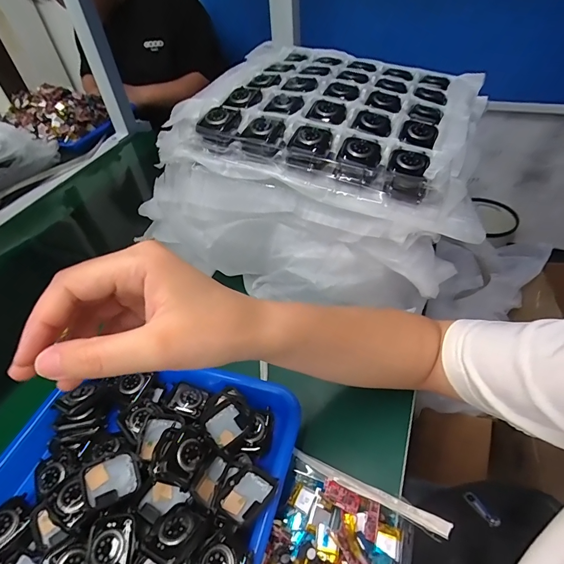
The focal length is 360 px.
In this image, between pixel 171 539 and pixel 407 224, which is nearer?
pixel 171 539

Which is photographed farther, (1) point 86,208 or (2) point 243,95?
(1) point 86,208

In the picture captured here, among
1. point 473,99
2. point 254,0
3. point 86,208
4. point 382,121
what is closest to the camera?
point 382,121

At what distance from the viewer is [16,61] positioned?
124.8 cm

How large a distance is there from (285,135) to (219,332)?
0.24 metres

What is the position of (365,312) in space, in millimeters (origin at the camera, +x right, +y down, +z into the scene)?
(69, 25, 296)

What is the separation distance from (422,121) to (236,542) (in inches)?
15.79

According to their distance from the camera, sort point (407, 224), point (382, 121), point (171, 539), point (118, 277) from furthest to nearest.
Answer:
point (382, 121) > point (407, 224) > point (171, 539) > point (118, 277)

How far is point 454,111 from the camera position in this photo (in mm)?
372

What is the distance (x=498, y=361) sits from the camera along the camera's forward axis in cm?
26.8

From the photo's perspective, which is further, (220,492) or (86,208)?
(86,208)

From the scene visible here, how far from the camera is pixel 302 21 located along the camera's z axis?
63.9 centimetres

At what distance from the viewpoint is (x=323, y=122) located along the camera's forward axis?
1.167 ft

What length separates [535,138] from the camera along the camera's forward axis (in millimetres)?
869

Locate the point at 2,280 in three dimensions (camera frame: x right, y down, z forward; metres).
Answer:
(-1.211, -0.006, 1.568)

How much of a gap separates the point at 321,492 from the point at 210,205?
0.29 m

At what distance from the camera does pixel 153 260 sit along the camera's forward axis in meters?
0.18

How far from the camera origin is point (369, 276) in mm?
374

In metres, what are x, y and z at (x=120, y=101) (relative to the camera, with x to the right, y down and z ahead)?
(-0.352, -0.392, 0.787)

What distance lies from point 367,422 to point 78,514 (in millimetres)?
258

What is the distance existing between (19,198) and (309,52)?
23.57 inches

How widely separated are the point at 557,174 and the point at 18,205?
4.158 ft

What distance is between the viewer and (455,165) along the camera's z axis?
32.9 centimetres
